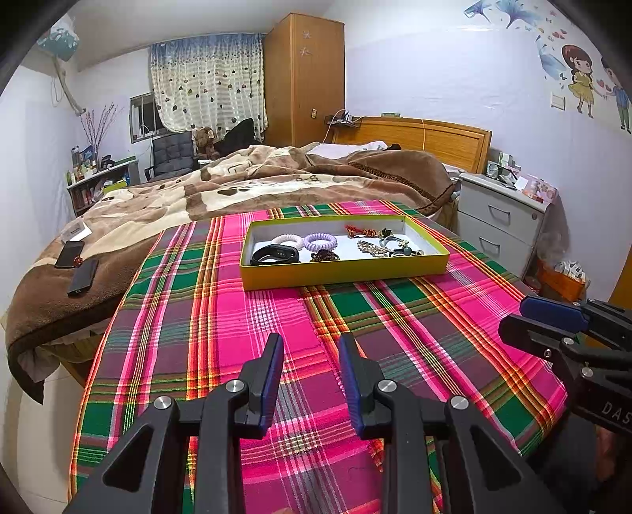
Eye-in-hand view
<question>How far away from the viewer does the point at (x=307, y=145) sit? Answer in a sentence.</question>
<answer>From the lens, the point at (x=307, y=145) is about 197.3 cm away.</answer>
<question>Please determine how far apart the bed at pixel (x=257, y=178) and the plaid tablecloth at pixel (x=277, y=316) are. Answer in a sentence.</question>
<answer>In the real scene, the bed at pixel (x=257, y=178) and the plaid tablecloth at pixel (x=277, y=316) are separated by 105.9 cm, point to point.</answer>
<question>Compared with the point at (x=255, y=172), is the plaid tablecloth at pixel (x=277, y=316) farther from the camera?</question>
<answer>no</answer>
<question>Find the depth of the bed at pixel (x=257, y=178). Answer in a sentence.</question>
<answer>Judging by eye, the bed at pixel (x=257, y=178) is 113.2 cm from the camera.</answer>
<question>Quick one: depth of the point at (x=292, y=316)? Answer in a sentence.</question>
<answer>The point at (x=292, y=316) has a depth from the camera of 25.1 cm.</answer>
<question>Checking: how far is the point at (x=271, y=403) from the point at (x=357, y=329)? Answer in a sentence.</question>
<answer>From the point at (x=271, y=403) to the point at (x=357, y=329) it is 16.8 cm.</answer>
<question>How far does the point at (x=204, y=307) lie from the point of view of this shot? Answer in a sentence.</question>
<answer>The point at (x=204, y=307) appears at a camera distance of 25.9 cm.</answer>
